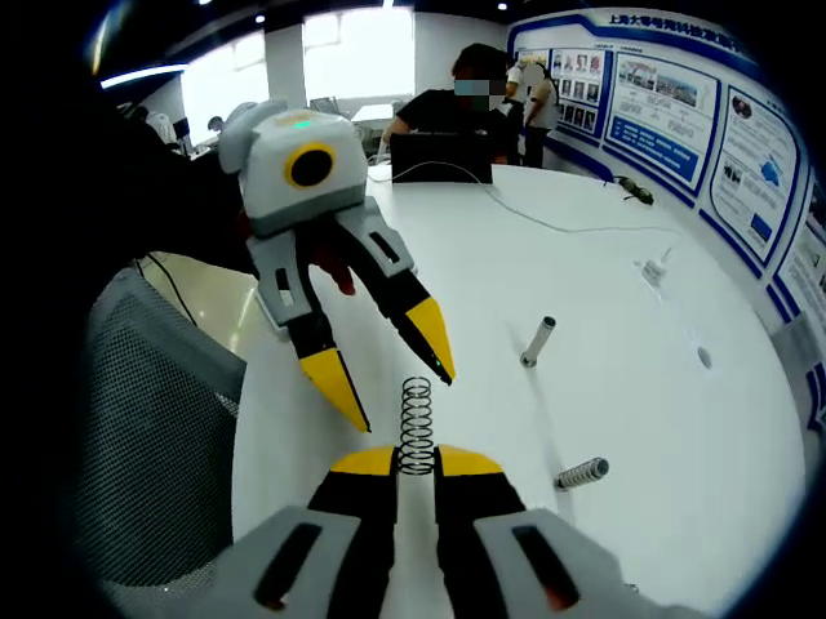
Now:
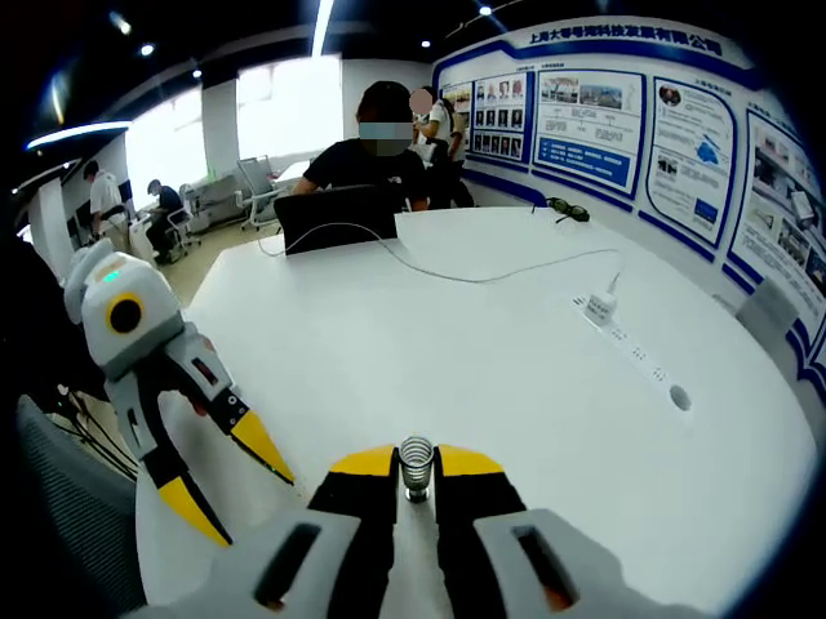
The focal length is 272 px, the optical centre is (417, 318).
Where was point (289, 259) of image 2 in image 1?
[395, 187]
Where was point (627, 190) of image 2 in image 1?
[692, 186]
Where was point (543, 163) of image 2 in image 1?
[615, 141]
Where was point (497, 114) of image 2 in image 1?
[573, 85]
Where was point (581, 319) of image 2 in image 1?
[637, 276]
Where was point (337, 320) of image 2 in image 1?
[453, 237]
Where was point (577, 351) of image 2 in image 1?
[633, 296]
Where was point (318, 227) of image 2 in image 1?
[423, 163]
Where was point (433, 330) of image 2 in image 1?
[530, 256]
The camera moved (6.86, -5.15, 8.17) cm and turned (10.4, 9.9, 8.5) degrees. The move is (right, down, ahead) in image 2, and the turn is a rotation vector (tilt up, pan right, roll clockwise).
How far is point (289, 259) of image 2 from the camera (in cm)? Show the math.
In image 1: (395, 187)
Lens distortion: too large to triangulate
Estimated depth ≈ 46.3 cm
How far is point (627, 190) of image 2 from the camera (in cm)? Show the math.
In image 1: (692, 186)
Lens distortion: too large to triangulate
Estimated depth ≈ 141.1 cm
